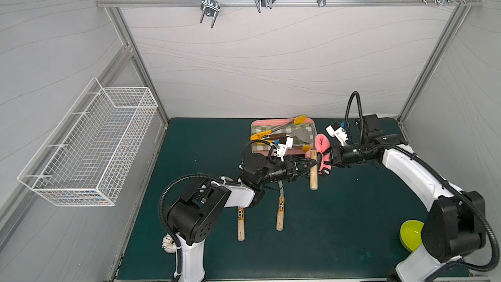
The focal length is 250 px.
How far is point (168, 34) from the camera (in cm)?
94.0
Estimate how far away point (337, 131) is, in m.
0.802
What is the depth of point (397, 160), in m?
0.586
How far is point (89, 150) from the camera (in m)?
0.707
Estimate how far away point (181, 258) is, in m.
0.573
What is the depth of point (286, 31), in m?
0.932
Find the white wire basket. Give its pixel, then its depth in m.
(87, 154), 0.699 m
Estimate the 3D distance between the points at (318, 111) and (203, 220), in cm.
89.4
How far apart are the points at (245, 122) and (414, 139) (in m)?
0.826
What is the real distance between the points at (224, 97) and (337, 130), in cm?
59.7
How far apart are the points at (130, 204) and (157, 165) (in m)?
0.186
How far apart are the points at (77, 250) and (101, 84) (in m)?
0.483
